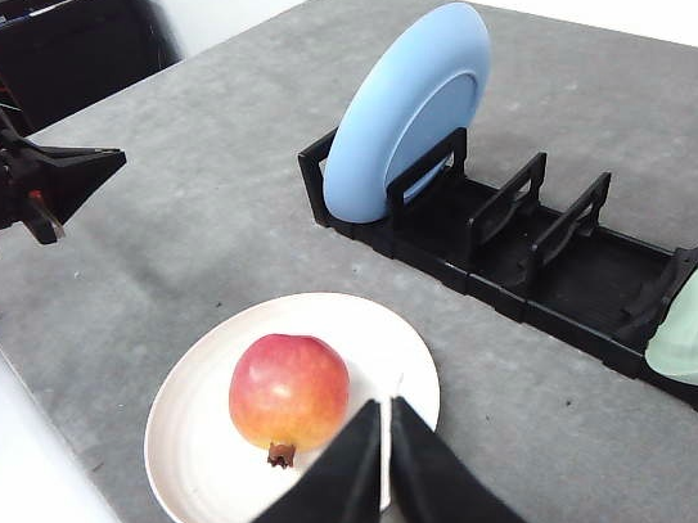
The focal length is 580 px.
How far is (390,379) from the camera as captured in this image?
41.7cm

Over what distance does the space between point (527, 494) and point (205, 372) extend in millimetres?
243

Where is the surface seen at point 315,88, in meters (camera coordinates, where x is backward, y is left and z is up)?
(-0.784, 0.044, 0.230)

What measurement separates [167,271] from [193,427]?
0.632 ft

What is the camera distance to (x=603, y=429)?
1.206ft

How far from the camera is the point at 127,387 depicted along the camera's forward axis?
0.47 meters

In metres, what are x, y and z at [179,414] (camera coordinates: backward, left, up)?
(-0.417, 0.119, -0.108)

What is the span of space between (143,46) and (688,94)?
1499 millimetres

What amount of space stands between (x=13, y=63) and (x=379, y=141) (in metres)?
1.43

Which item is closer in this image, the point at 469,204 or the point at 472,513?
the point at 472,513

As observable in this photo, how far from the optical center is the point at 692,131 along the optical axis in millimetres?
577

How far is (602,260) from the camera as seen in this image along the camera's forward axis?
18.32 inches

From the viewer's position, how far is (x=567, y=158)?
581mm

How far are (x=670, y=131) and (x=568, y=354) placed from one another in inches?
12.26

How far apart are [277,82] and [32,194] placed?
0.43 m

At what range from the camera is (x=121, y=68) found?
169.3 cm

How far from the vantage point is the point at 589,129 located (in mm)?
611

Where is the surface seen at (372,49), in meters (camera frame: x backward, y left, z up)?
(-0.843, -0.034, 0.303)

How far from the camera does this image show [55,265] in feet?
1.96

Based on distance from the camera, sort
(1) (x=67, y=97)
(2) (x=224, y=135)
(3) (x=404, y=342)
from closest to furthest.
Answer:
(3) (x=404, y=342) < (2) (x=224, y=135) < (1) (x=67, y=97)

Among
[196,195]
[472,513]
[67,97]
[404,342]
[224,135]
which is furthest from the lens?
[67,97]

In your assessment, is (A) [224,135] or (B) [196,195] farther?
(A) [224,135]

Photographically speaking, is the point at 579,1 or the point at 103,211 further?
the point at 579,1
